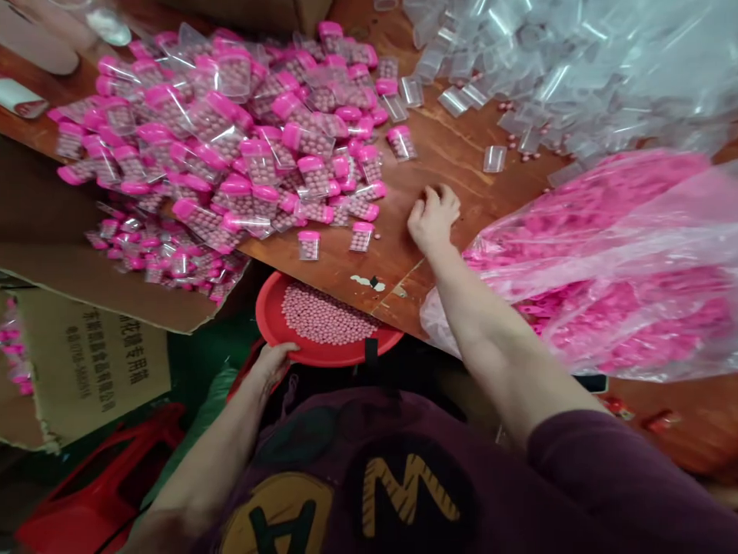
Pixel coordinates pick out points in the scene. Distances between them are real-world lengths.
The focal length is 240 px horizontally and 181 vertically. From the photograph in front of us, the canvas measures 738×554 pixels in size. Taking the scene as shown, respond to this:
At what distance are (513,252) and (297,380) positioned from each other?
0.517m

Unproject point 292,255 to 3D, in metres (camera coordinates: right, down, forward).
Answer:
(-0.146, -0.054, 0.453)

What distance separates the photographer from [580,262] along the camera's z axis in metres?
0.387

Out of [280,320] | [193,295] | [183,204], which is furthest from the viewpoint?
[193,295]

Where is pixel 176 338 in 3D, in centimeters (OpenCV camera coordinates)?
(-99.7, 41.8, 120.9)

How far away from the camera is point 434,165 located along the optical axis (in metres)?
0.444

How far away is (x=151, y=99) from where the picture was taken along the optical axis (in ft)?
0.906

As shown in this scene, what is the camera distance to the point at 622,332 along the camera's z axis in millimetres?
468

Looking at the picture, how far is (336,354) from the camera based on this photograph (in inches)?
22.19

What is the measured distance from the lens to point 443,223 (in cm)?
39.7

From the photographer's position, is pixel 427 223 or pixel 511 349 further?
pixel 427 223

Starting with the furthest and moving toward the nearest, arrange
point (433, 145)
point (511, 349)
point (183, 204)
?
point (433, 145), point (183, 204), point (511, 349)

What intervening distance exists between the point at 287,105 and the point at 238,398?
565 mm

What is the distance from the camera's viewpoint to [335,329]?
0.583 m

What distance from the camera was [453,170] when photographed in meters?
0.452

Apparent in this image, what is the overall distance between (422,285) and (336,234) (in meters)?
0.214

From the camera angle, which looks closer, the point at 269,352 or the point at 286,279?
the point at 269,352

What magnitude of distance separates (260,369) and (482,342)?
14.66 inches

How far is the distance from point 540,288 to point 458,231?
18.7 cm

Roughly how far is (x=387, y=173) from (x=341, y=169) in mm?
109

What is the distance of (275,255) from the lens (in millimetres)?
451

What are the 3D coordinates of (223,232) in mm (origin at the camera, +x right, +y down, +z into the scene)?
(-254, -103, 404)

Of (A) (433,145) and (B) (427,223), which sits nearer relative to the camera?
(B) (427,223)
